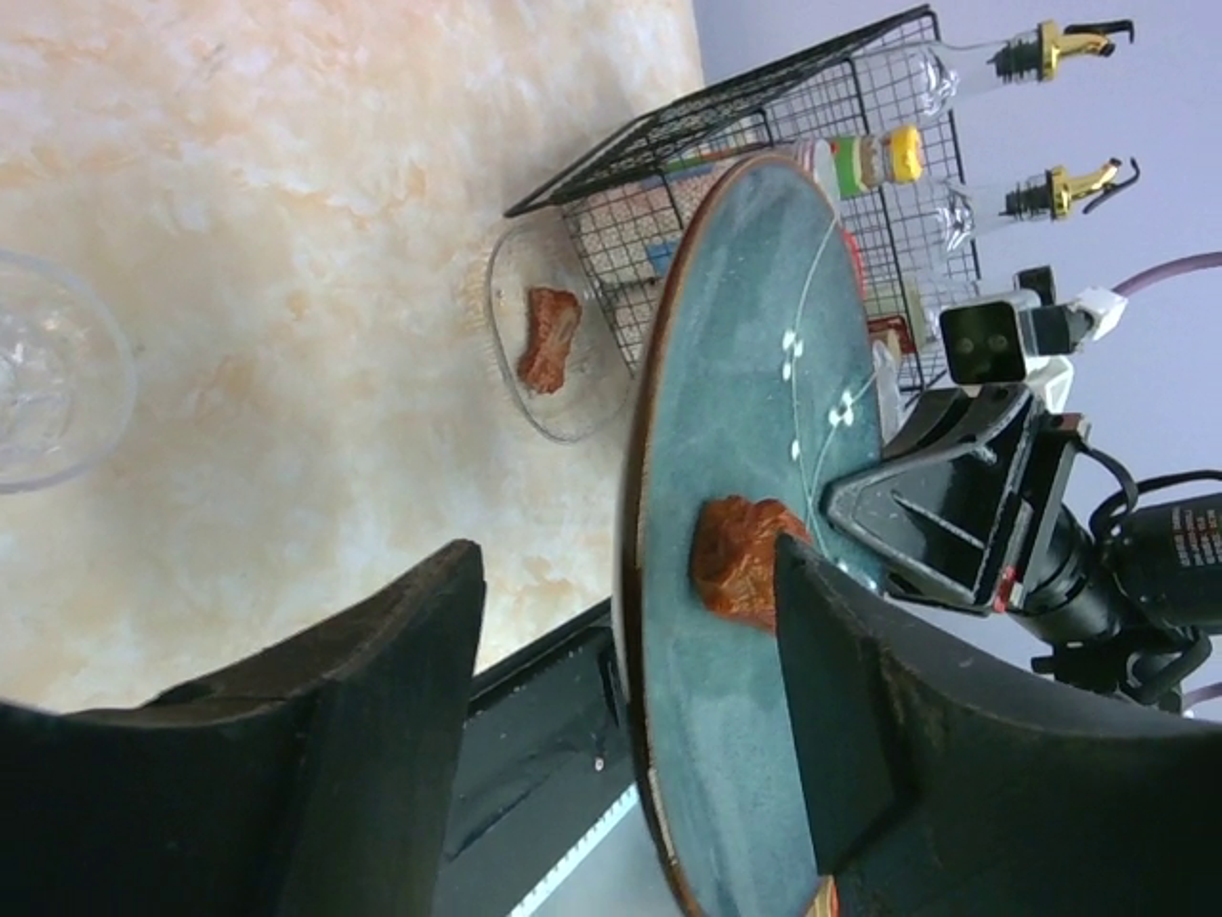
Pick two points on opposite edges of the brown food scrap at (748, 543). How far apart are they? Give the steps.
Physical size ≈ 3.2 cm
Opposite edges: (720, 616), (766, 499)
Size in the image = √((766 - 720)² + (616 - 499)²) = 126 px
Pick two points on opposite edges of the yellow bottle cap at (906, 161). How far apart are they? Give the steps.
Physical size ≈ 3.2 cm
Opposite edges: (904, 126), (908, 182)
Size in the image = √((908 - 904)² + (182 - 126)²) = 56 px
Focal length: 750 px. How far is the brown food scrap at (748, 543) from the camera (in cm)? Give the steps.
Depth = focal length · physical size / size in the image = 750 · 3.2 / 126 = 19.0 cm
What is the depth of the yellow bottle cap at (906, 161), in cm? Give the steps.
Depth = focal length · physical size / size in the image = 750 · 3.2 / 56 = 42.9 cm
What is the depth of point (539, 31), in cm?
51.9
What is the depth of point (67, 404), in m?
0.26
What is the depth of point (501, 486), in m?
0.45
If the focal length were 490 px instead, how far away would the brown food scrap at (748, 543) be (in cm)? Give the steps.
Depth = focal length · physical size / size in the image = 490 · 3.2 / 126 = 12.4 cm
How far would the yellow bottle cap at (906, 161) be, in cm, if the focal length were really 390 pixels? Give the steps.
Depth = focal length · physical size / size in the image = 390 · 3.2 / 56 = 22.3 cm
